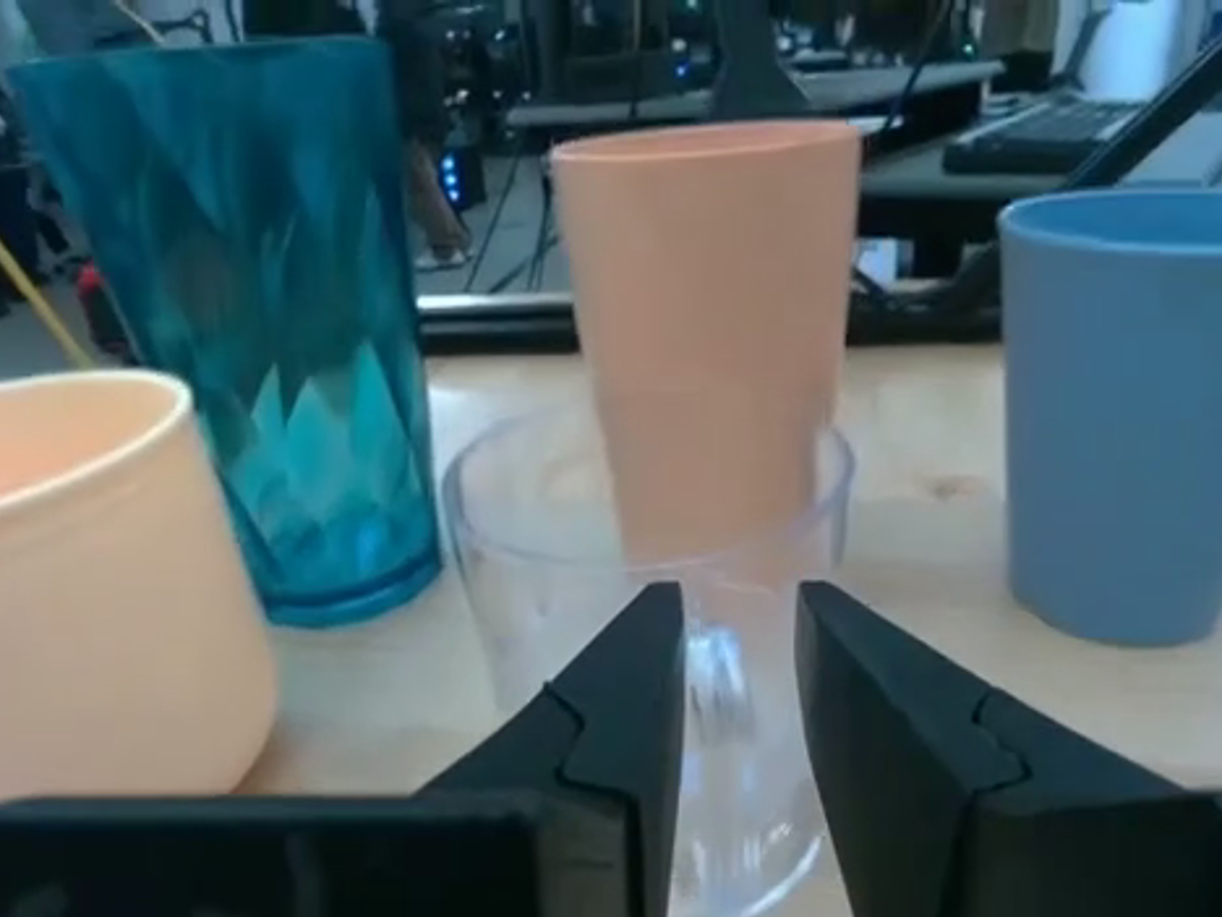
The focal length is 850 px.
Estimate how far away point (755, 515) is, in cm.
22.6
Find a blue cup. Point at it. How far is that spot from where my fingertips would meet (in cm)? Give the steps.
Where the fingertips would meet: pixel (743, 627), depth ≈ 11.0 cm
Blue cup: pixel (1184, 288), depth ≈ 17.3 cm
Ahead = object depth − fingertip depth = 17.3 − 11.0 = 6.3 cm
Right of the fingertips ≈ 9.7 cm
Down from the fingertips ≈ -5.8 cm
Distance = √(ahead² + right² + down²) = √(6.3² + 9.7² + (-5.8)²) = 12.9 cm
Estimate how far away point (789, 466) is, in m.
0.22
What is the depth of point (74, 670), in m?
0.15
